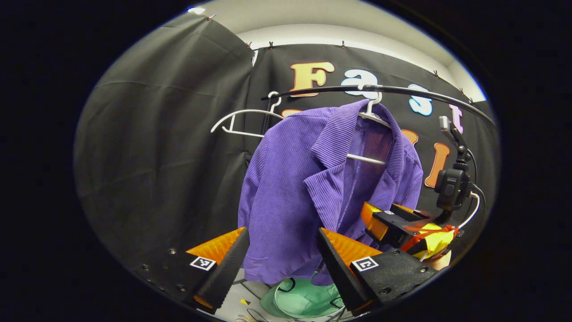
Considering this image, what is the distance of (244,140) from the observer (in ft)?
2.932

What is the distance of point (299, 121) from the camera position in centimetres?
24.2

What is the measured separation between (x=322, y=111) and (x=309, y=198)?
18.5 cm

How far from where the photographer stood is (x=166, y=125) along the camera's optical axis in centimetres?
39.6

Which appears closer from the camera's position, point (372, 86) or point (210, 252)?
point (210, 252)

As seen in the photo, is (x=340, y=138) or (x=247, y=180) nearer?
(x=340, y=138)

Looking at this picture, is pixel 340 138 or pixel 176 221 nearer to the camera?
pixel 340 138

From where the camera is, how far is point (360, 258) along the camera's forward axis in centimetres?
7.0

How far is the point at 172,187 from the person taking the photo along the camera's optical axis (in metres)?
0.448

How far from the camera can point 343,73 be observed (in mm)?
637

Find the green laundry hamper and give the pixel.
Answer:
[304, 300]

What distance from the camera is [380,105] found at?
0.229m

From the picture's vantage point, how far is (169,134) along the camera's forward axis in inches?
16.29

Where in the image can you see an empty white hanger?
(243, 121)

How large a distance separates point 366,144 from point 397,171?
9.3cm

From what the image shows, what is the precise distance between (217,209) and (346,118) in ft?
2.602

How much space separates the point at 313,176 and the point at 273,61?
104.8 centimetres

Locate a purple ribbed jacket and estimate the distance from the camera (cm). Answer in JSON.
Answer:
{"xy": [295, 188], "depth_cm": 26.1}

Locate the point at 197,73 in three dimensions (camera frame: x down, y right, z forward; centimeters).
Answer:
(-49.5, -42.5, 45.6)

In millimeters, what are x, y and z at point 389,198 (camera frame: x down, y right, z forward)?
(78, 202, 215)

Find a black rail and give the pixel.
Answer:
(415, 93)
